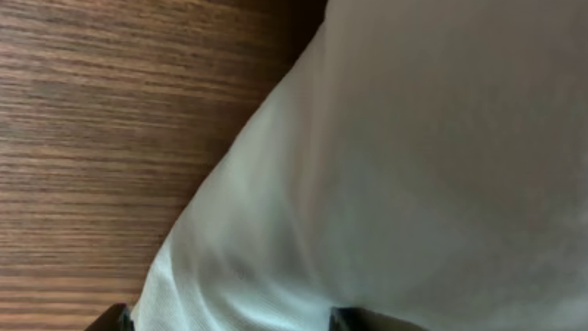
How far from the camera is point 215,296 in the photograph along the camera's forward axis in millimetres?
101

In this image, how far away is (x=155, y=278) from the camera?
0.371 feet

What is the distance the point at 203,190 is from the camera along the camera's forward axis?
0.345ft

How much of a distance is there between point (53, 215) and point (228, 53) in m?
0.053

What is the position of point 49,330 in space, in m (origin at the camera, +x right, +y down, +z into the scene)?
(-0.068, 0.046, 0.126)

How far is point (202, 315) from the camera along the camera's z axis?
0.342 ft

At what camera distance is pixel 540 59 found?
69 mm

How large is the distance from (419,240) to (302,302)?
27 millimetres

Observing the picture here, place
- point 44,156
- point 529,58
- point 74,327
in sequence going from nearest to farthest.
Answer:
point 529,58
point 44,156
point 74,327

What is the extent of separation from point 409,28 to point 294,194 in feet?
0.117

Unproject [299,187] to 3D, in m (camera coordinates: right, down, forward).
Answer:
(0.001, 0.004, 0.089)

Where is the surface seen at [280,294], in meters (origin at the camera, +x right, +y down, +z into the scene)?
(-0.003, 0.026, 0.096)

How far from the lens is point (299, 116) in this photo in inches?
3.46

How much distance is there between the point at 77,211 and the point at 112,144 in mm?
20

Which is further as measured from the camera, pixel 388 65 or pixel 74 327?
pixel 74 327

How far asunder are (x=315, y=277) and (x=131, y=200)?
4.5cm

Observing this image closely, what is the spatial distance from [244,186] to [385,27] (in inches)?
1.61

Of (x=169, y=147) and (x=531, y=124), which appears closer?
(x=531, y=124)

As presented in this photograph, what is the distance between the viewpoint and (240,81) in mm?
95

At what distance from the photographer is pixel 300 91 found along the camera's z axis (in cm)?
8.8

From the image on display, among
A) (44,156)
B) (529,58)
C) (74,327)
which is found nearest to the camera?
(529,58)

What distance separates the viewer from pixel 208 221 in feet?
0.333
